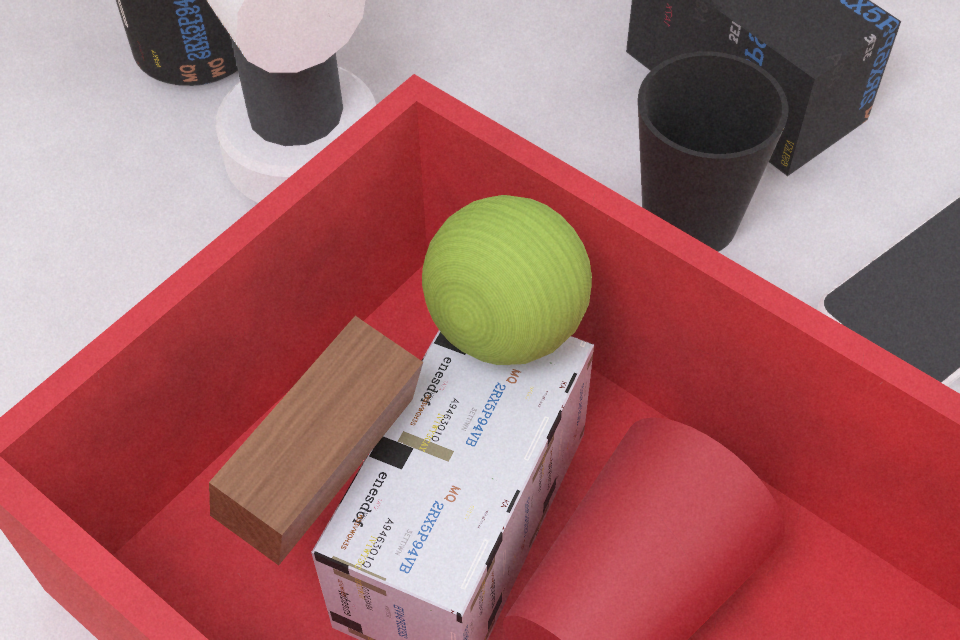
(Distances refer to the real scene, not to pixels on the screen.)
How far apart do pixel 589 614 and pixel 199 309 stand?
20.0 centimetres

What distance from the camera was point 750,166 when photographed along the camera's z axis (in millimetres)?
603

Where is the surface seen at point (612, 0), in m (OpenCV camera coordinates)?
(0.083, -0.199, 0.788)

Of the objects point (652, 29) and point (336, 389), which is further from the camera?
point (652, 29)

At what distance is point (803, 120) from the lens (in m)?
0.665

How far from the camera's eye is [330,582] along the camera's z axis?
1.652ft

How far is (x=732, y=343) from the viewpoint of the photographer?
1.746 ft

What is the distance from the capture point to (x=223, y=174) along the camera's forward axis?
70.7 cm

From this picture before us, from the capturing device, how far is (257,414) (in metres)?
0.607

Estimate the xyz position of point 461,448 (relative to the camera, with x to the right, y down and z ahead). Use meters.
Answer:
(-0.007, 0.052, 0.511)

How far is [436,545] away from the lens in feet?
1.595

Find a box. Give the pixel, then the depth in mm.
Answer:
[789, 44], 654 mm

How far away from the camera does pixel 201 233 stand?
0.682m

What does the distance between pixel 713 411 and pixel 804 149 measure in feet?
0.625

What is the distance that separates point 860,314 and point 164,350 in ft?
1.125

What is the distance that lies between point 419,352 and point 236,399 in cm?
9.8

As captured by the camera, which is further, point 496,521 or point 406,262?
point 406,262
